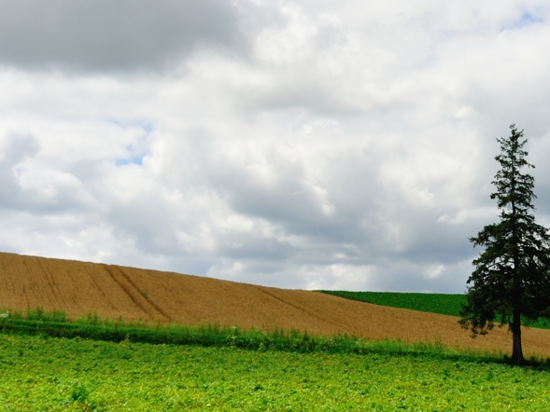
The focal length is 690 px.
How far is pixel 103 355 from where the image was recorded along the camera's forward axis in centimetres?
4172

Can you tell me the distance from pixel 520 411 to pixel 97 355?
24.2m

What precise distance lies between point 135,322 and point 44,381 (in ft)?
72.1

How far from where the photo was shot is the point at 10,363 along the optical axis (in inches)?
1487

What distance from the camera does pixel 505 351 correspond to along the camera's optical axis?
5774 cm

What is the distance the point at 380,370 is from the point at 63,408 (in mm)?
19893

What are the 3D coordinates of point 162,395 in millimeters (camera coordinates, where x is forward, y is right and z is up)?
(29584, -4589, -7845)

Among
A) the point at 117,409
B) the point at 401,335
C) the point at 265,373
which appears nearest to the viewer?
the point at 117,409

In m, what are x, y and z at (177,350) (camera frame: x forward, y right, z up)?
(45.90, -6.15, -9.29)

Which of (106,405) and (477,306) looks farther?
(477,306)

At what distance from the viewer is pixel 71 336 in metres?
49.8

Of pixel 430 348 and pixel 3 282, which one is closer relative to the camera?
pixel 430 348

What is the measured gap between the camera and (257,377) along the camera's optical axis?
3603 centimetres

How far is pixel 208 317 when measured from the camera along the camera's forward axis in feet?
199

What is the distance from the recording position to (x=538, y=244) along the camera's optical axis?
50.7m

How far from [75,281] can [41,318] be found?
17.3 meters

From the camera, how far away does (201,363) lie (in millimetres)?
40637

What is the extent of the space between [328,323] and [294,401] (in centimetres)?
3560

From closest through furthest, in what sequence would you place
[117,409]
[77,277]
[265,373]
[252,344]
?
[117,409], [265,373], [252,344], [77,277]

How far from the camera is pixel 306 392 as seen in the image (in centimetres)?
3164

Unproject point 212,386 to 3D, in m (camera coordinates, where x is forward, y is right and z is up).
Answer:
(32.34, -2.77, -8.23)

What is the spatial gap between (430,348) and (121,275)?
37.0m

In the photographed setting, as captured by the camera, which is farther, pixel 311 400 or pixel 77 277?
pixel 77 277
